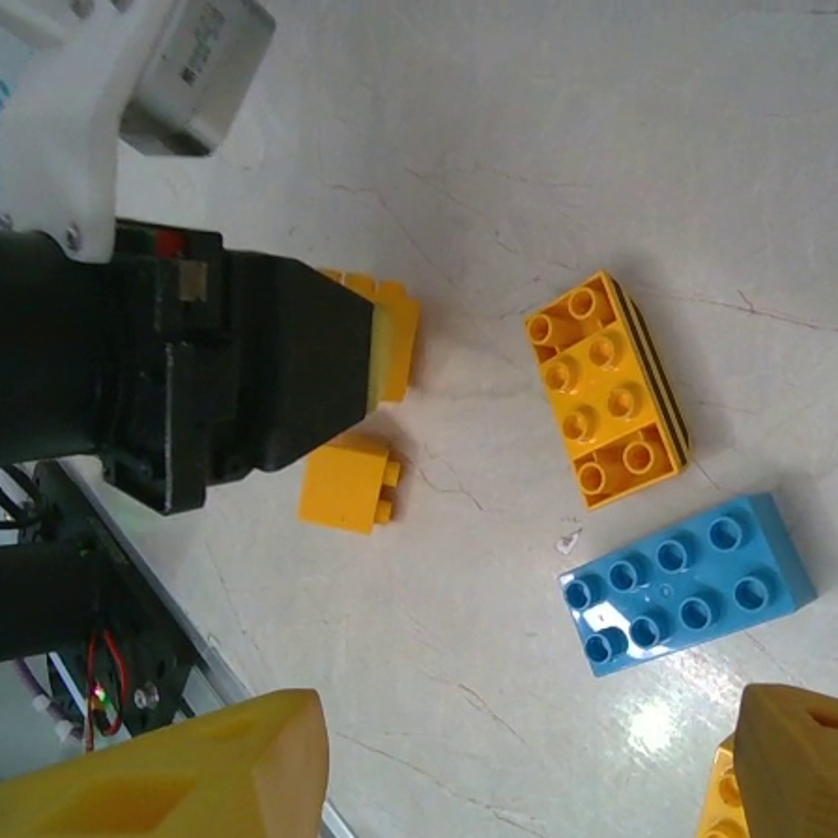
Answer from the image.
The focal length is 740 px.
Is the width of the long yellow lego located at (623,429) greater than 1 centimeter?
Yes.
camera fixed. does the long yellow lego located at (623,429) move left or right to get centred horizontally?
Left.
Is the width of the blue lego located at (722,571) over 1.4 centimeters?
Yes.
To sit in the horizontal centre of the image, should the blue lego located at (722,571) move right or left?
Left.
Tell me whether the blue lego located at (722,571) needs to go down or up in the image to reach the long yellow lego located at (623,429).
Up.
